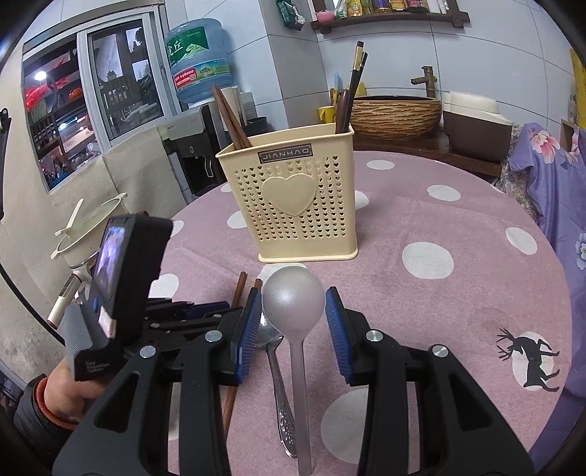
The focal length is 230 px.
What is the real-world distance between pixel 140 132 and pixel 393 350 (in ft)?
3.746

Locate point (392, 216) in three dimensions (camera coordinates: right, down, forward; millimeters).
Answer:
(154, -31, 326)

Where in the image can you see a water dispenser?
[197,139]

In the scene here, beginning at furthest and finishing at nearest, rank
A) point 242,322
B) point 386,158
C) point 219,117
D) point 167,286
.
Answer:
1. point 219,117
2. point 386,158
3. point 167,286
4. point 242,322

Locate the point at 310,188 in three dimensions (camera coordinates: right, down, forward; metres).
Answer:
(0.017, -0.049, 0.223)

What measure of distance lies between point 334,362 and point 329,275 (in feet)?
0.358

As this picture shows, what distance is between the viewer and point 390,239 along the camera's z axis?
286 mm

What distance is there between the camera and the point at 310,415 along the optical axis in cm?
13.8

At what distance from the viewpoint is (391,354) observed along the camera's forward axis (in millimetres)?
67

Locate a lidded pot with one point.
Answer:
[87,227]

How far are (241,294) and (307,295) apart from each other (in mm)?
163

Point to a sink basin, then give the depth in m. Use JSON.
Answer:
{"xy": [396, 113], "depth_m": 0.565}

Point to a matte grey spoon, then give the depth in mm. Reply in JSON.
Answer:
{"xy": [293, 297], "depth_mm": 118}

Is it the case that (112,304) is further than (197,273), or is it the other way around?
(197,273)

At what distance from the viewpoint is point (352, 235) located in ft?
0.852

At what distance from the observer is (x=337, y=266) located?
0.270m

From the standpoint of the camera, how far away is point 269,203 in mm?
244

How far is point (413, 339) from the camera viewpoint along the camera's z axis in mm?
171

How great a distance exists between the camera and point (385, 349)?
70 mm

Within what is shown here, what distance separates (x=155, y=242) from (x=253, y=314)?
7.3 centimetres

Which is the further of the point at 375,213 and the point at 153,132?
the point at 153,132
